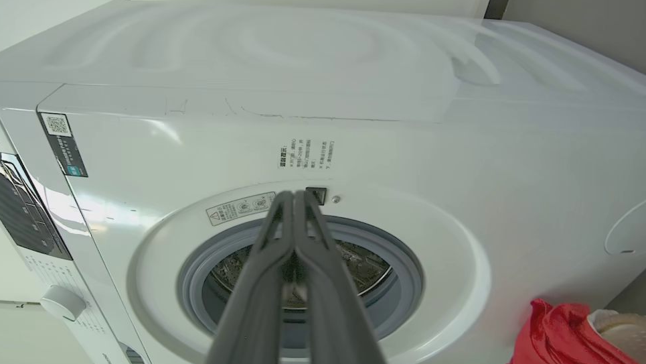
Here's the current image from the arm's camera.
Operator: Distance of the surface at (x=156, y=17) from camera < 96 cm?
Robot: yes
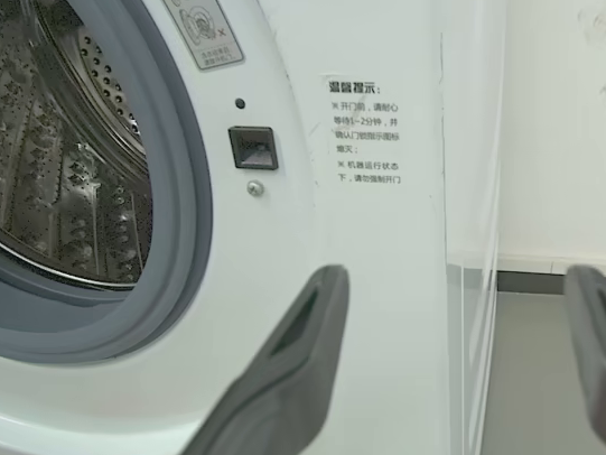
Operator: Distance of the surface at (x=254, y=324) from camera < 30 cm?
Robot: no
